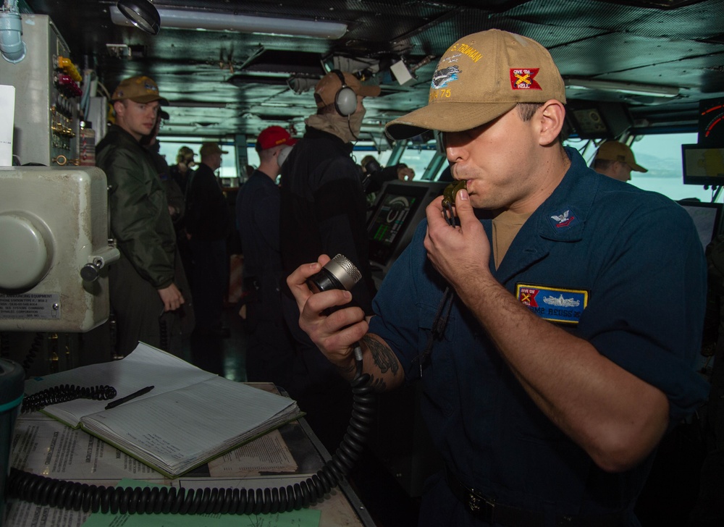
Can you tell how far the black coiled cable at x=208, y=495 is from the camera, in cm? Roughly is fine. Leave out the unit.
108
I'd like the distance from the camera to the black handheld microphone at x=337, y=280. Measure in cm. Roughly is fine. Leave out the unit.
114
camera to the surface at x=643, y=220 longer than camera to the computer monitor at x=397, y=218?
no
